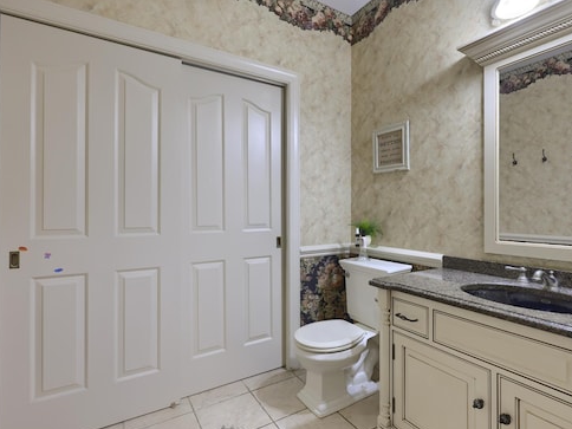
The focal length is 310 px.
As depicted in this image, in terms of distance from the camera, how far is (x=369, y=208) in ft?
7.96

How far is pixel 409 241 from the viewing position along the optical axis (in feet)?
6.82

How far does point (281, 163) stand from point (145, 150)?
2.95ft

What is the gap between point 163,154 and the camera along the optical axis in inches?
76.3

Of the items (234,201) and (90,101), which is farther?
(234,201)

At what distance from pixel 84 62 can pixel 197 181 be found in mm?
830

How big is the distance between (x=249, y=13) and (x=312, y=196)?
4.40 feet

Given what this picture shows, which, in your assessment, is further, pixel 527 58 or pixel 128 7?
pixel 128 7

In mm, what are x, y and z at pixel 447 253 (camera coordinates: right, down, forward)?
(994, 239, 1830)

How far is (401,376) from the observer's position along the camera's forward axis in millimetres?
1425

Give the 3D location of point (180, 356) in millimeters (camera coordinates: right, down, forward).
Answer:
(-640, 877, 2013)

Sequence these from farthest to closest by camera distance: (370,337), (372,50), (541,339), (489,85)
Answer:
(372,50) > (370,337) > (489,85) > (541,339)

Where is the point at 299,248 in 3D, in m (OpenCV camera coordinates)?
(0.11, 0.26, 2.34)

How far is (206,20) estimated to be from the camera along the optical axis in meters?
2.04

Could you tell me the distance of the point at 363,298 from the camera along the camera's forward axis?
6.91 feet

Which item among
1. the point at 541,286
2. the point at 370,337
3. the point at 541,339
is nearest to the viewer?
the point at 541,339

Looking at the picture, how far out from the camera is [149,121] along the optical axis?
1.91 meters

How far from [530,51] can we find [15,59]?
2.47 metres

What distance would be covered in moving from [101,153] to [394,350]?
183 centimetres

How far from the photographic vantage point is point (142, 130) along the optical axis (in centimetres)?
189

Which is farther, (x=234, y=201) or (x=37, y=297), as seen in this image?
(x=234, y=201)

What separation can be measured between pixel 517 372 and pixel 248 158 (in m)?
1.85

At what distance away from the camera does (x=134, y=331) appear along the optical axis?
189 centimetres
